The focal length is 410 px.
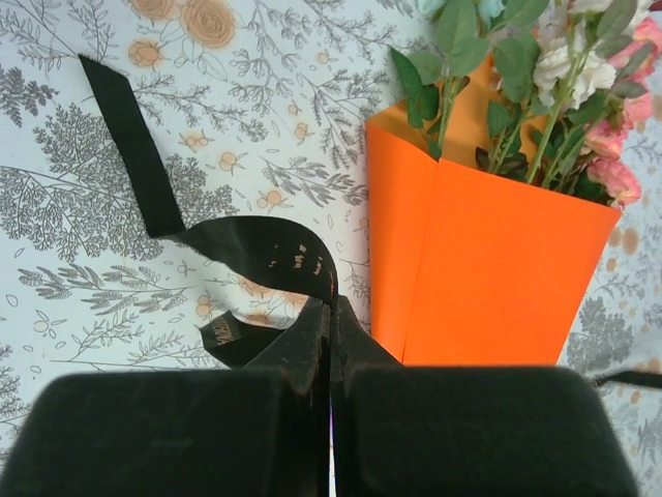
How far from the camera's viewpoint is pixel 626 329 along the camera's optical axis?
1.923 ft

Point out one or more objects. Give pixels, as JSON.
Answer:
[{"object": "black ribbon", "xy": [258, 247]}]

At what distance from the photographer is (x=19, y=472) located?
2.9 centimetres

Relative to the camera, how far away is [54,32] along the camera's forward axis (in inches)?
10.47

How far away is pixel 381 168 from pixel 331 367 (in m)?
0.286

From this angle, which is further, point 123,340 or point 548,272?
point 548,272

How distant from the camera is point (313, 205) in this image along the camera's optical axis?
356 millimetres

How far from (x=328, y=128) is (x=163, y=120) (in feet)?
0.447

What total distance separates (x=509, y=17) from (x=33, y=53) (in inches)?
14.71

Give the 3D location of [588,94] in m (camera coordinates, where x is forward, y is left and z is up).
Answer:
(0.385, -0.251, 0.148)

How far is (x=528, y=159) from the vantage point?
1.535 ft

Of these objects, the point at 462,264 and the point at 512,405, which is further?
the point at 462,264

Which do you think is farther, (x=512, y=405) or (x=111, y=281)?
(x=111, y=281)

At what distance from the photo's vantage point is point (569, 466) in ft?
0.095

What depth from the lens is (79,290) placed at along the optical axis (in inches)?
11.09

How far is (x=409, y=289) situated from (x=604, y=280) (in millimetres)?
367

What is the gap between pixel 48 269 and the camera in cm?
27.3

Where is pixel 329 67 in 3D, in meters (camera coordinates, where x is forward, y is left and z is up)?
(0.354, -0.002, 0.159)
